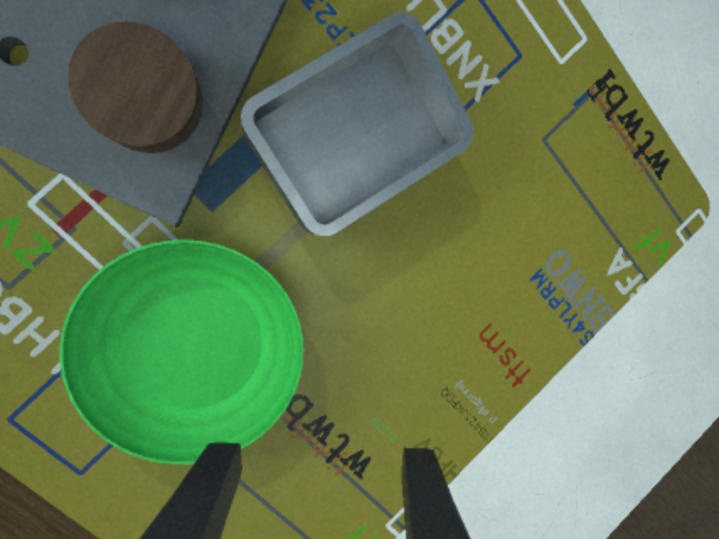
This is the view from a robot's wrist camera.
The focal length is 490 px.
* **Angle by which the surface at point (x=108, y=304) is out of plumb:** 52°
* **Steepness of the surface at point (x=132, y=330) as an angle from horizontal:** 1°
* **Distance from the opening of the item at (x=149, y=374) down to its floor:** 0.7 in
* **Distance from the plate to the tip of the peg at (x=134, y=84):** 0.8 in
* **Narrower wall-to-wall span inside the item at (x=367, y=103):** 2.1 in
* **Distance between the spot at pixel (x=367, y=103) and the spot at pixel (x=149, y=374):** 6.3 in
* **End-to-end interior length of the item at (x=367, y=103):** 3.0 in
